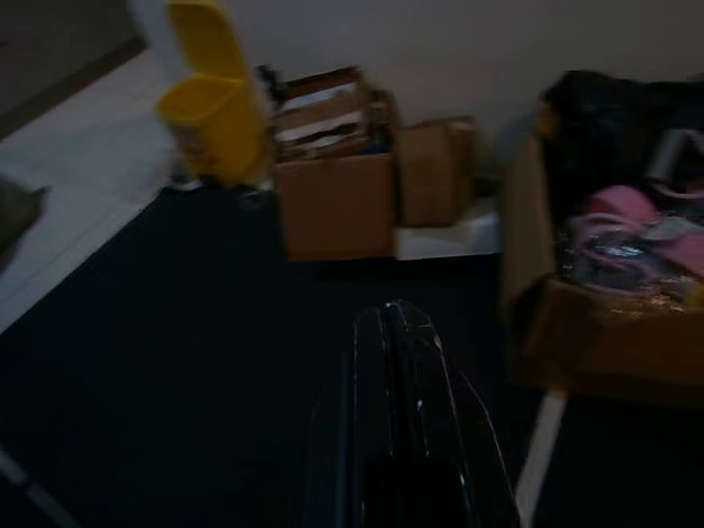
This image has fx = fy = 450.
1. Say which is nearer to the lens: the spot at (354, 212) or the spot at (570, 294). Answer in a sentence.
The spot at (570, 294) is closer to the camera.
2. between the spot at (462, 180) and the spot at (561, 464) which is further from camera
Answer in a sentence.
The spot at (462, 180) sits farther back.
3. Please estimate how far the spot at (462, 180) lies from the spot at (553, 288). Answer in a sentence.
I'd say 41.5 centimetres.
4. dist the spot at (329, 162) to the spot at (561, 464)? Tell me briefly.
Roughly 69.2 centimetres.
